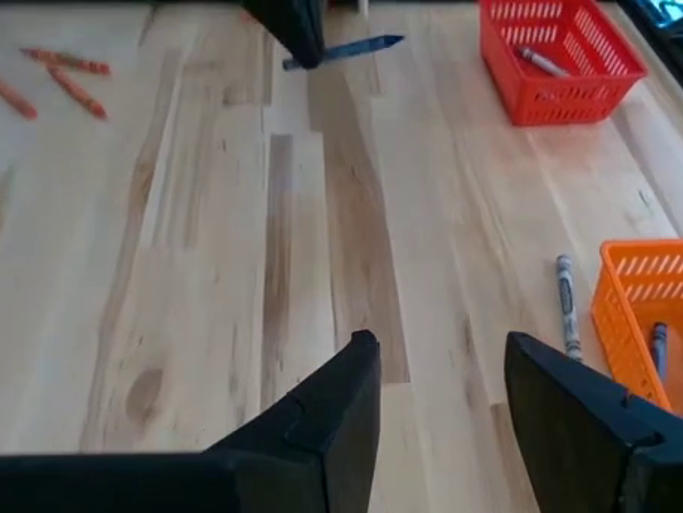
Relative to the TCP, is the grey crayon located at [565, 299] off to the right? Return a boolean.
true

Does the TCP fall short of the grey crayon located at [565, 299] after 3.9 inches along its heading? Return a boolean.
true

